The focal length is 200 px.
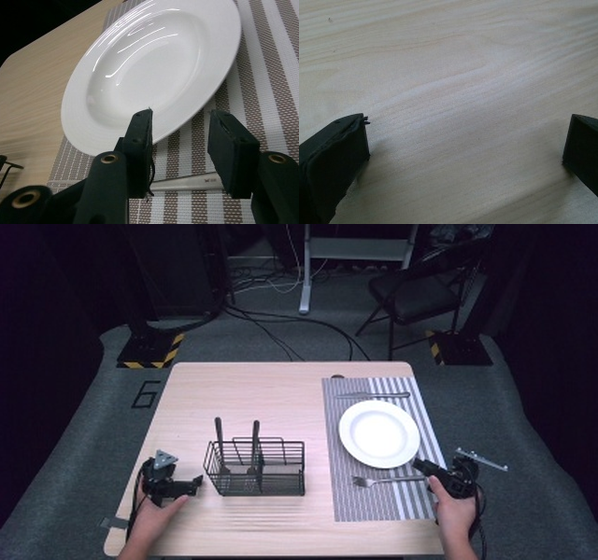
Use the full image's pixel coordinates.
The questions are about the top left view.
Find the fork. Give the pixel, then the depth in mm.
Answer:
[185,182], 150 mm

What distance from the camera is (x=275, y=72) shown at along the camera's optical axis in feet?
0.523

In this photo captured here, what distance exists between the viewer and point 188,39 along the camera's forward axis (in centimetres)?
22.4

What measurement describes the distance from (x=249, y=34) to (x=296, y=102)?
0.296 feet

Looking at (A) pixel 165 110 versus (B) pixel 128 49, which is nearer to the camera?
(A) pixel 165 110

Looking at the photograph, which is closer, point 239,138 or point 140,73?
point 239,138

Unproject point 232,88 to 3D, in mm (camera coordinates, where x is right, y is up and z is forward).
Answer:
(73, 21, 175)

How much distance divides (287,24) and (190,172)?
0.158 m

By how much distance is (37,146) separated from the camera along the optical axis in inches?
12.18

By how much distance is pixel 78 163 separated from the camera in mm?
237

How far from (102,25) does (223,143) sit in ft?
1.307

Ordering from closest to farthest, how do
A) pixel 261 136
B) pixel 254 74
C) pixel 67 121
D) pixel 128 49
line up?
pixel 261 136, pixel 254 74, pixel 67 121, pixel 128 49

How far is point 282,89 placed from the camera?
14.9 cm

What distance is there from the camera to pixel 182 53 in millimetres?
224

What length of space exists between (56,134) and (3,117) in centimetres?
23.5

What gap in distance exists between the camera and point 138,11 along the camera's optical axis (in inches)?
10.73

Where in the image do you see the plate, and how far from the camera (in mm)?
(152, 65), 244 mm

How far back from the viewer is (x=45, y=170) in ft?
0.878

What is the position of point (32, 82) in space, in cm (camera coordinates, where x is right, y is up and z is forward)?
(-25.7, 6.5, 46.3)
